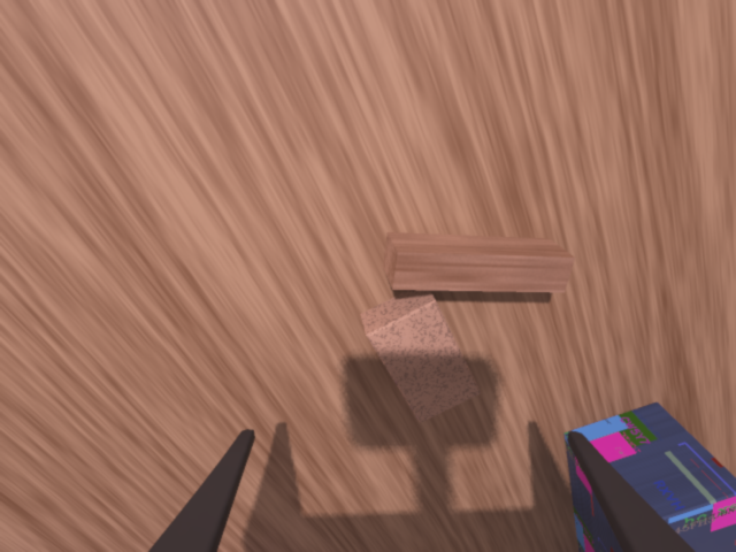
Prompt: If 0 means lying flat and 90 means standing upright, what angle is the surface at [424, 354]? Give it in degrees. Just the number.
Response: 0

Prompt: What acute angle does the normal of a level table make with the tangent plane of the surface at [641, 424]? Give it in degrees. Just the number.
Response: 0

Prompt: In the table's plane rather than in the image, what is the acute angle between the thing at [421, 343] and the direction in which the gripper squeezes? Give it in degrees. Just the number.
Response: 64

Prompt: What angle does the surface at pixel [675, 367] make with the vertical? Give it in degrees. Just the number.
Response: 90

